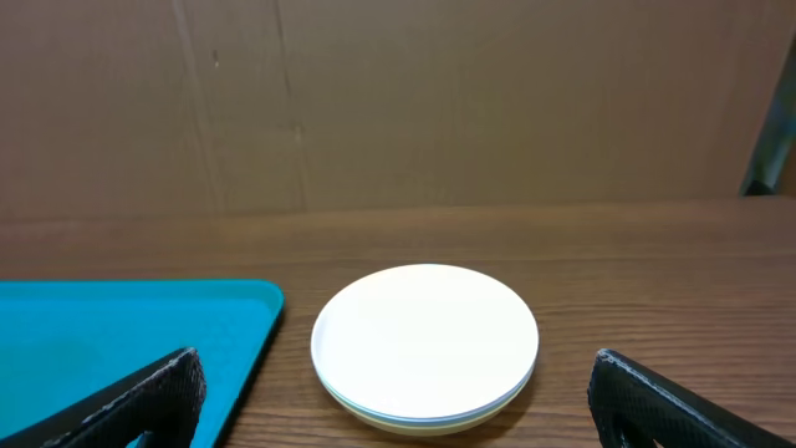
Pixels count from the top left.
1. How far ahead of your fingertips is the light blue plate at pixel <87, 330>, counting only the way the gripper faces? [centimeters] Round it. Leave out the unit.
25
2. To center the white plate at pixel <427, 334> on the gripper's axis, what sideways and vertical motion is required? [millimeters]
28 right / 168 down
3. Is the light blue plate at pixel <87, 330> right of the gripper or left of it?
left
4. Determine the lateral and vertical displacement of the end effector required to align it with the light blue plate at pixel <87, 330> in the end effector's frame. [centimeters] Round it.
31 left / 19 down
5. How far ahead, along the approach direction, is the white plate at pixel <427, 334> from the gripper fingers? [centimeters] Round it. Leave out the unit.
21
